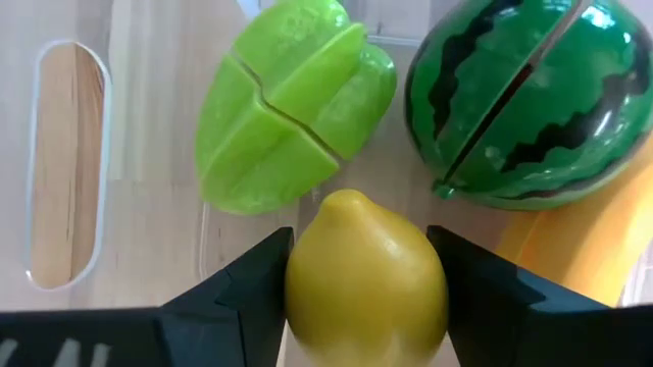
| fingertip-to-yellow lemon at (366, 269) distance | 0.03 metres |
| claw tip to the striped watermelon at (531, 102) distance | 0.06 metres |
